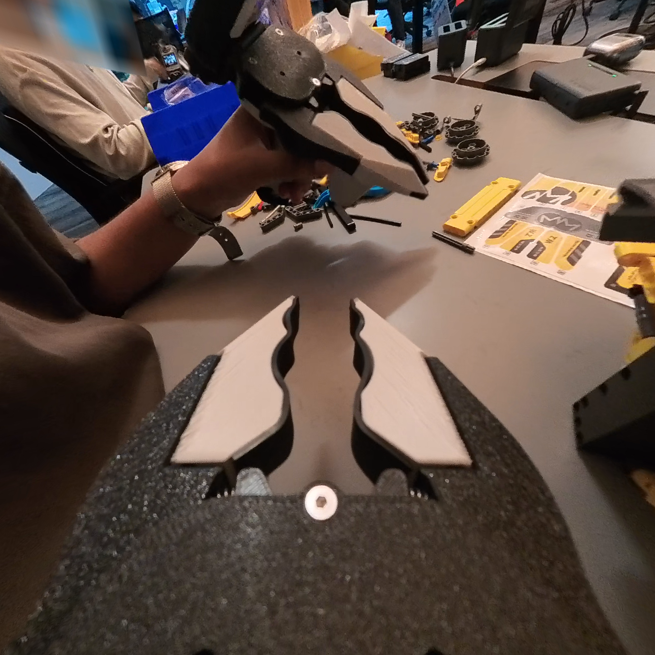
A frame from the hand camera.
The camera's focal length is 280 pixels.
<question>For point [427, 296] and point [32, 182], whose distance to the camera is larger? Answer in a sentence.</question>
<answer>Point [32, 182] is further.</answer>
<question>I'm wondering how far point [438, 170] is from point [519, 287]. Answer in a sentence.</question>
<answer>It's about 184 millimeters.</answer>
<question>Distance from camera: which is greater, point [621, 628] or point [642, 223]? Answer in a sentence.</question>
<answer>Point [621, 628], it's more distant.</answer>
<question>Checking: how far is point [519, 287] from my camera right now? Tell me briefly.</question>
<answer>About 205 millimeters.</answer>
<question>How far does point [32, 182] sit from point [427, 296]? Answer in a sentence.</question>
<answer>They're about 4928 millimeters apart.</answer>
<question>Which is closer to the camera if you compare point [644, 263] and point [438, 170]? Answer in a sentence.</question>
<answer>I'd say point [644, 263].</answer>
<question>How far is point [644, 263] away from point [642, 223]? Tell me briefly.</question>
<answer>Roughly 60 millimeters.</answer>
